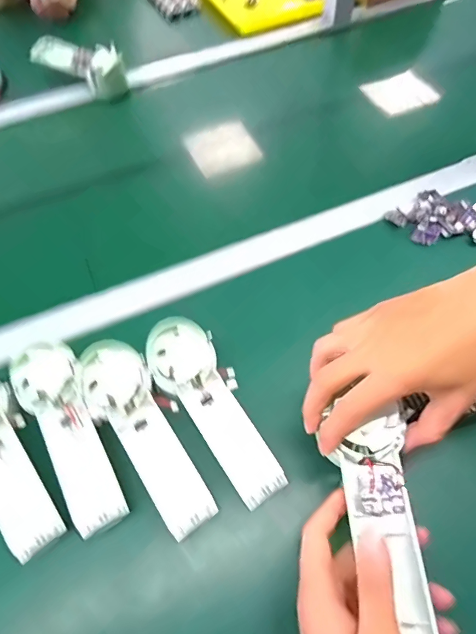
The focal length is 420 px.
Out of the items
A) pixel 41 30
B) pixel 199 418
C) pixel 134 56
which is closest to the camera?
pixel 199 418

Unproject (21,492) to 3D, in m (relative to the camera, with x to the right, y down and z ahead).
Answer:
(-0.189, 0.153, 0.362)

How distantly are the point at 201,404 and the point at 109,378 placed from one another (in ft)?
0.289

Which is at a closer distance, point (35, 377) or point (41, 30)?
point (35, 377)

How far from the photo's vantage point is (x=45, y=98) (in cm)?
69.9

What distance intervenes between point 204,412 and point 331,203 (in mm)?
712

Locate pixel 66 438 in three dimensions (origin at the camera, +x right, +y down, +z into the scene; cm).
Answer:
(-15.6, 11.1, 37.8)

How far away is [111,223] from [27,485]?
0.318 m

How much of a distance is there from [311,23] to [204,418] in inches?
30.24

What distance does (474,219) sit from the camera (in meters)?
0.488

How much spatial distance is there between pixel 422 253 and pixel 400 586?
1.140 ft

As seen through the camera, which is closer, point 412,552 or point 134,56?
point 412,552

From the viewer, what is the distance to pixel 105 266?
0.526m

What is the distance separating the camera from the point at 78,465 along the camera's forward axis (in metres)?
0.363

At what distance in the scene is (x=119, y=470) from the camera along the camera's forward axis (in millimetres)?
363

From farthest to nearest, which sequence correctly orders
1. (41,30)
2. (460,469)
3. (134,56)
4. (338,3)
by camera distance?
1. (134,56)
2. (41,30)
3. (338,3)
4. (460,469)

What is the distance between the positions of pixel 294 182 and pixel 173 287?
0.576m

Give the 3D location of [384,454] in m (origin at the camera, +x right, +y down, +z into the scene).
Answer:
(0.108, 0.101, 0.306)

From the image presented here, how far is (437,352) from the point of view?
26.9 centimetres

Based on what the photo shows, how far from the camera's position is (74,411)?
386 mm

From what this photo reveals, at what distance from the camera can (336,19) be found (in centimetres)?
74.5

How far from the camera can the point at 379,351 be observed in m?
0.289

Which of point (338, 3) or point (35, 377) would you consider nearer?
point (35, 377)
